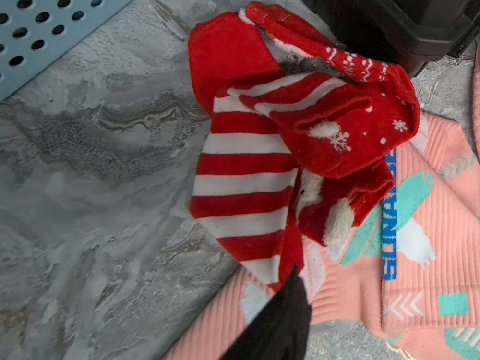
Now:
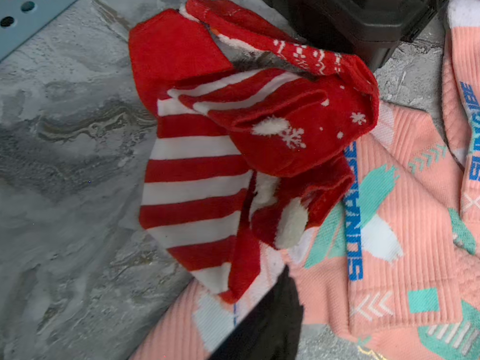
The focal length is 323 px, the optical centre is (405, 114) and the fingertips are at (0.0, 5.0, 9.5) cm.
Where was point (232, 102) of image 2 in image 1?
[287, 104]
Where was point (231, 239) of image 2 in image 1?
[279, 233]
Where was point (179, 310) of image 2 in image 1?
[227, 297]
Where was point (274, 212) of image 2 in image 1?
[322, 211]
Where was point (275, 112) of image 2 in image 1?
[329, 116]
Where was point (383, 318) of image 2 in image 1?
[414, 318]
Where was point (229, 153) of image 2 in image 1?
[275, 151]
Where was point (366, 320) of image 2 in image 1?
[398, 319]
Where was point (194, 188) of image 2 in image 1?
[242, 183]
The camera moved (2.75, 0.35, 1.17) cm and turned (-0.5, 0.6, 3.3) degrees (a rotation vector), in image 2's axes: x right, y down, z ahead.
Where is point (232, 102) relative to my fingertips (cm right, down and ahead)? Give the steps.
Same point in image 1: (287, 104)
Lens distortion: small
Without the rotation = (287, 104) rotated by (0.5, -0.6, -3.3) degrees = (283, 108)
Disparity in x = 283 - 232 = 51 px
Pixels from centre = 283 - 405 = -122 px
Depth = (focal length × move right - pixels from centre × move ahead) / disparity = (323 × 2.75 - (-122) × 1.17) / 51 = (888.25 - (-142.74)) / 51 = 1030.99 / 51 = 20.2 cm
Right of the camera = (x - centre x) × depth / focal length = (232 - 405) × 20.2 / 323 = -10.8 cm
Down from the camera = (y - centre y) × depth / focal length = (102 - 114) × 20.2 / 323 = -0.8 cm
From the fingertips = (right, down, depth) - fingertips = (-10.8, -0.8, 20.2) - (0.0, 5.0, 9.5) = (-10.8, -5.8, 10.7) cm
Would the fingertips close on that exact spot? no
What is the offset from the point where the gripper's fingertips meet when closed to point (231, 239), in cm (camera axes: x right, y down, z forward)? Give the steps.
Same point in image 1: (279, 233)
Lens distortion: small
Without the rotation = (279, 233) rotated by (0.5, -0.6, -3.3) degrees = (283, 237)
Disparity in x = 283 - 231 = 52 px
Pixels from centre = 283 - 405 = -122 px
Depth = (focal length × move right - pixels from centre × move ahead) / disparity = (323 × 2.75 - (-122) × 1.17) / 52 = (888.25 - (-142.74)) / 52 = 1030.99 / 52 = 19.8 cm
Right of the camera ≈ -10.7 cm
Down from the camera ≈ 7.2 cm
From the fingertips = (right, down, depth) - fingertips = (-10.7, 7.2, 19.8) - (0.0, 5.0, 9.5) = (-10.7, 2.2, 10.3) cm
Would the fingertips close on that exact spot? no
